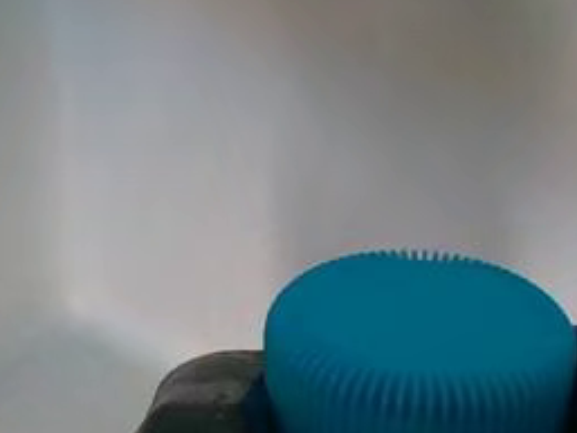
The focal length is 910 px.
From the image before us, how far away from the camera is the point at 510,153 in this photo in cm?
20.7

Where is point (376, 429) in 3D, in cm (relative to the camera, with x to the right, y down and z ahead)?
(0.7, 1.8, 7.3)

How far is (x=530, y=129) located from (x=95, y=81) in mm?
142

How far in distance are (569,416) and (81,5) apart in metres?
0.229

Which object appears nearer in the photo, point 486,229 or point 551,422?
point 551,422

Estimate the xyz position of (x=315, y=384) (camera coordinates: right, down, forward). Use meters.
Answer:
(0.002, 0.014, 0.077)

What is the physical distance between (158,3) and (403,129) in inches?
3.16

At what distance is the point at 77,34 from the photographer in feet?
0.928

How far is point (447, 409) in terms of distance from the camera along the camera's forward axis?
2.83 inches

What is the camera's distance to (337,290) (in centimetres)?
9.0

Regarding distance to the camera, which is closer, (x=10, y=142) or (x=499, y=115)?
(x=499, y=115)

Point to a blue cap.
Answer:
[414,389]

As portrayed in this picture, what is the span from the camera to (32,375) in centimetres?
30.7

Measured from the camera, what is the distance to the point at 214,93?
258 millimetres

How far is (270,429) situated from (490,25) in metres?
0.136

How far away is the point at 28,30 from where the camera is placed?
0.287 meters

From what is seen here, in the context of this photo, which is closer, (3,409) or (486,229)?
(486,229)

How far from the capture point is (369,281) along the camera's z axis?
0.092 meters
